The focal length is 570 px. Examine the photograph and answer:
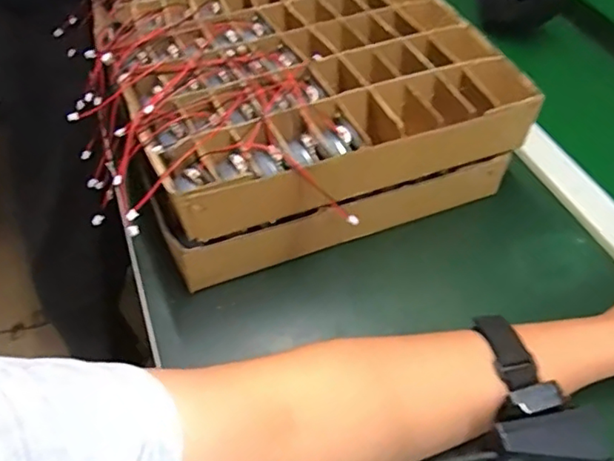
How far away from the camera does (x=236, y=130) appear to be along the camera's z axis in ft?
1.46

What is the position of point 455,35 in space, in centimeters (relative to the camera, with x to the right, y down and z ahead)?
(13.8, -18.1, 52.8)

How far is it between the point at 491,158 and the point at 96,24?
391mm

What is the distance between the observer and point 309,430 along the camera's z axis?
330mm

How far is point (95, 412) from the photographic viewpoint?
9.48 inches

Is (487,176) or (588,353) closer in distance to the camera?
(588,353)

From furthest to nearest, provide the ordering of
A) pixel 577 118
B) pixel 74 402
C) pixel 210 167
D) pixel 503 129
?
pixel 577 118 > pixel 503 129 > pixel 210 167 > pixel 74 402

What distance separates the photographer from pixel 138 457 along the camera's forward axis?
24.7 centimetres

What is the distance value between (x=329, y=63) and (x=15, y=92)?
0.36 meters

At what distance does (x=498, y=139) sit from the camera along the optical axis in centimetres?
48.3

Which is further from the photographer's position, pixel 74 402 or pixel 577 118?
pixel 577 118

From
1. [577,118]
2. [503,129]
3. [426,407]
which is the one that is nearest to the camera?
[426,407]

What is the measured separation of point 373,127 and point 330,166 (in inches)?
3.41

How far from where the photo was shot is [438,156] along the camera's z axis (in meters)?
0.47

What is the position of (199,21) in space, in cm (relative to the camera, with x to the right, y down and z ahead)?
(-10.2, -20.0, 53.8)

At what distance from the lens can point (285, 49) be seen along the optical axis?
520 millimetres

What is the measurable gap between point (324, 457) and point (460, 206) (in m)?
0.28

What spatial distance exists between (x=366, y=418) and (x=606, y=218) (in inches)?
12.46

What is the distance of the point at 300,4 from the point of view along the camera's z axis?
1.869 ft

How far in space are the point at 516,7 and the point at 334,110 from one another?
399 millimetres

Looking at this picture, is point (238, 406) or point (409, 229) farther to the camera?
point (409, 229)

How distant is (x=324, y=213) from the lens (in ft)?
1.53

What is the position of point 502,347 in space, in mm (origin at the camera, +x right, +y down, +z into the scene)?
(128, 76, 383)
